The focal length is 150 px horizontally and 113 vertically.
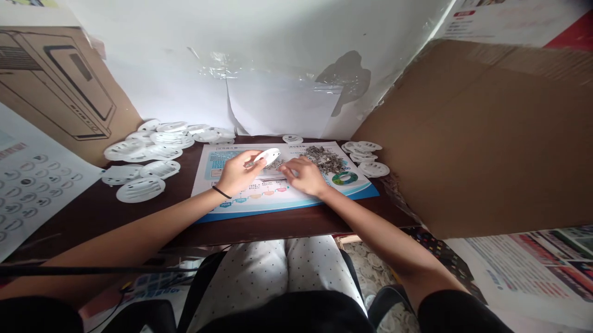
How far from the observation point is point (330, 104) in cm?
42.7

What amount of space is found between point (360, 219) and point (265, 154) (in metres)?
0.236

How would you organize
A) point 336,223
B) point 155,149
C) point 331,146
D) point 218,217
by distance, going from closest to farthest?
point 218,217, point 336,223, point 155,149, point 331,146

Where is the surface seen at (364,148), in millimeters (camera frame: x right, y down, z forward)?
(199, -72, 432)

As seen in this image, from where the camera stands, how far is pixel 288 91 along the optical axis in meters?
0.381

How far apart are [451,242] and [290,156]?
437 mm

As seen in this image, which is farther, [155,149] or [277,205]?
[155,149]

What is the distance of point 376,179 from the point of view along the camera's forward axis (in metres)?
0.415

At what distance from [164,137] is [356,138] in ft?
1.911

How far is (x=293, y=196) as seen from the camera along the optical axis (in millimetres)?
333

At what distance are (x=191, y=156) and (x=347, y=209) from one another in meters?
0.409

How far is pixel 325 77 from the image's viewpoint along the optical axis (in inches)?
14.34

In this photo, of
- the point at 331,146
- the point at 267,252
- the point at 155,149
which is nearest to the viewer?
the point at 155,149

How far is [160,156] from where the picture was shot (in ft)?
1.129

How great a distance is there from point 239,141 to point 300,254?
0.482 meters

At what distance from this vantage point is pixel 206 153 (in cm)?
39.3

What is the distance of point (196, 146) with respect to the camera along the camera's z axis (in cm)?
42.0

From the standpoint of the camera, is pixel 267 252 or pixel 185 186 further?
pixel 267 252

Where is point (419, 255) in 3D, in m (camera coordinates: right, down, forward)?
(0.190, 0.182, 0.228)

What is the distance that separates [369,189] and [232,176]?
1.081 ft

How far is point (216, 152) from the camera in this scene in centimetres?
40.1

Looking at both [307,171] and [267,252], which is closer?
[307,171]

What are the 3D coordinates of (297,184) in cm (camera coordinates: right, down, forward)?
(0.3, 4.6, 29.1)
